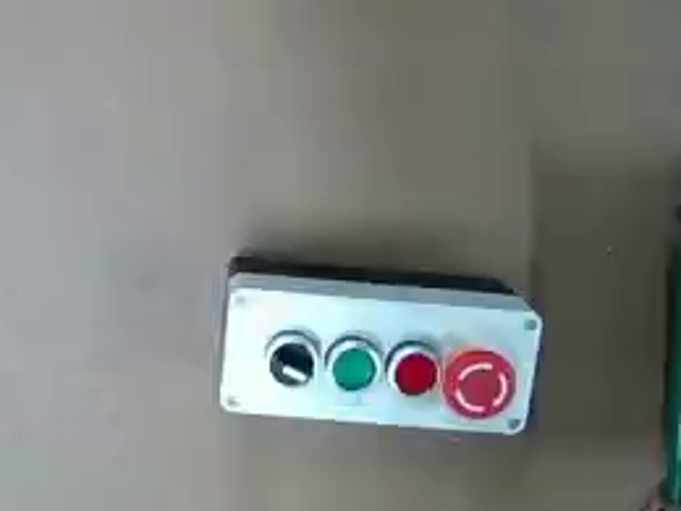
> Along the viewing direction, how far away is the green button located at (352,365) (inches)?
21.4 in
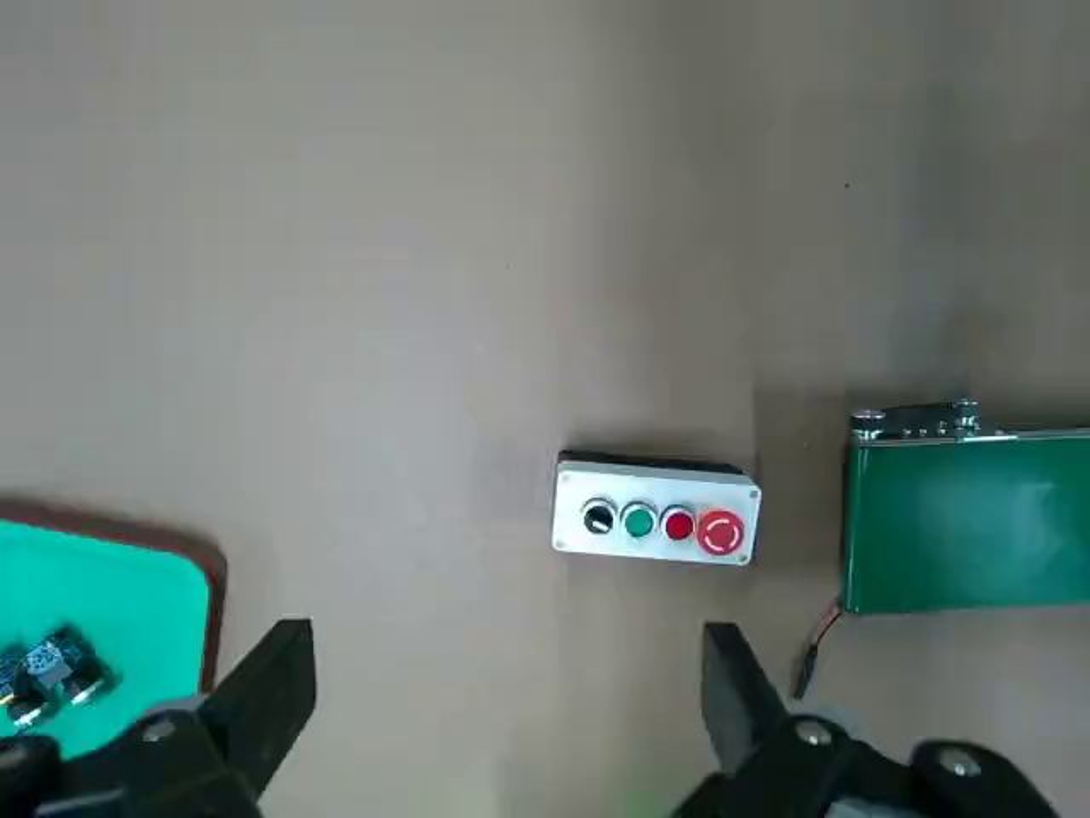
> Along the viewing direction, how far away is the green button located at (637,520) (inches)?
21.4 in
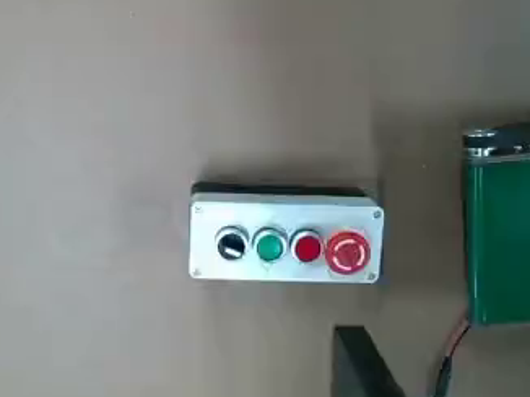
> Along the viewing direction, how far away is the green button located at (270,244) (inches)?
21.6 in
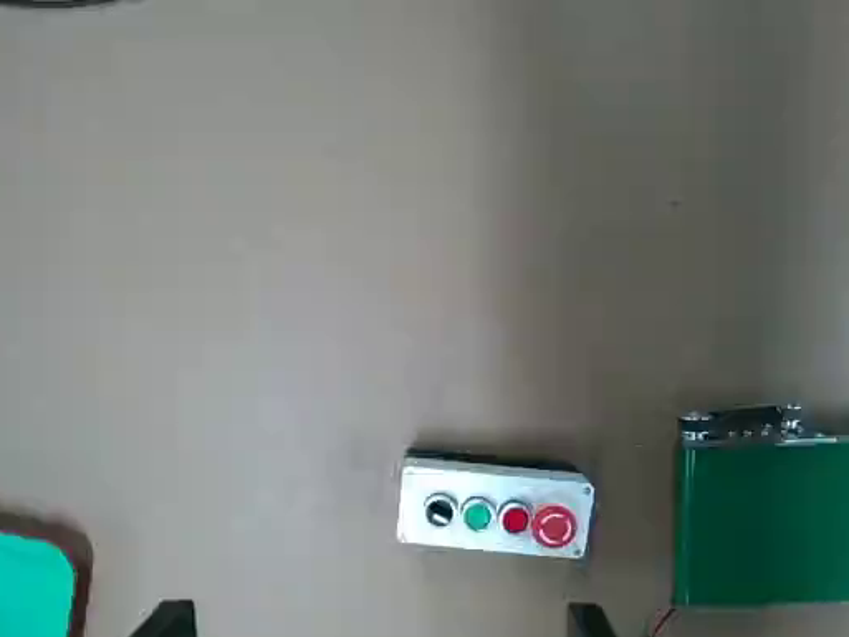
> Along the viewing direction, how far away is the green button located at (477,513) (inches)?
22.0 in
